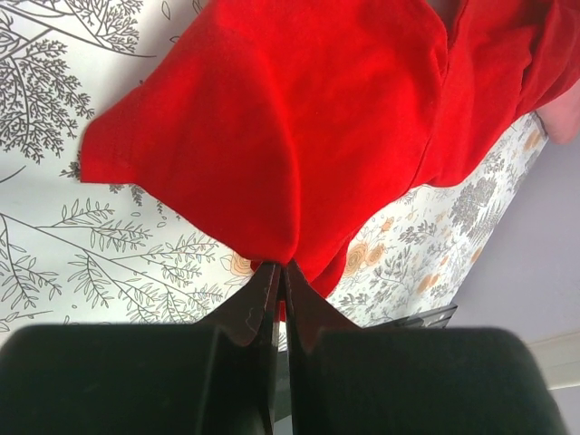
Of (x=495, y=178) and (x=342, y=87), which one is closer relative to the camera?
(x=342, y=87)

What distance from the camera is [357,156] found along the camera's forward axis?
0.727ft

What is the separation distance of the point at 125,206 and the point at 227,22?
101 millimetres

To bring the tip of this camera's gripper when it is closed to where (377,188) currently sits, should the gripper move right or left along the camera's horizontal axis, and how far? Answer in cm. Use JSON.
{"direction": "right", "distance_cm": 6.4}

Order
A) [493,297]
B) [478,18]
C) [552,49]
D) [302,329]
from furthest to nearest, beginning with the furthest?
1. [493,297]
2. [552,49]
3. [478,18]
4. [302,329]

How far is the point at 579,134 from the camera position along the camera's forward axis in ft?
2.15

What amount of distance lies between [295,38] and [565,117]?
1.860 ft

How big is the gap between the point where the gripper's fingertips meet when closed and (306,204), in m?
0.07

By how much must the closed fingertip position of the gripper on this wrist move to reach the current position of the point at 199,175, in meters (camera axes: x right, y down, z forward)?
(-0.039, -0.040, 0.022)

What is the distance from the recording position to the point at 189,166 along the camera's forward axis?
17.0 centimetres

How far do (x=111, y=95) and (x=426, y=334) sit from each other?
6.36 inches

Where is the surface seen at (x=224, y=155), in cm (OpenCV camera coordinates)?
(-2.8, -3.1, 16.9)

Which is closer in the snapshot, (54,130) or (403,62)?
(54,130)

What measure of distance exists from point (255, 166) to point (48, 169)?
8.9 centimetres

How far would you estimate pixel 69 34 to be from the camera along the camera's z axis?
133mm

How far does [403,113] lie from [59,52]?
188mm

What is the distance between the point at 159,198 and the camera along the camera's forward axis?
0.569 ft

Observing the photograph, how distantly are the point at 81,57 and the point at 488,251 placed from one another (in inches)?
31.89

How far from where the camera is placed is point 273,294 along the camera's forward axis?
0.10m

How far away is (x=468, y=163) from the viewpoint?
13.18 inches

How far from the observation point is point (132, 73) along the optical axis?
0.15 m

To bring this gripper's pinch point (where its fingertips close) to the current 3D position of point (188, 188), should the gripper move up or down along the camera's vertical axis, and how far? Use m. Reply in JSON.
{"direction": "up", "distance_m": 0.034}

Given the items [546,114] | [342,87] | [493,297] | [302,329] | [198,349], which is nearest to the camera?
[198,349]

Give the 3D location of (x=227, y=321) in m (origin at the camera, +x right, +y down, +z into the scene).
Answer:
(-0.013, 0.022, 0.079)

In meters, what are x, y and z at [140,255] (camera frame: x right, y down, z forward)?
(-0.080, 0.019, 0.199)

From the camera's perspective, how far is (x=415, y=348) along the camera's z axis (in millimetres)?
32

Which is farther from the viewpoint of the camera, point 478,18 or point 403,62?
point 478,18
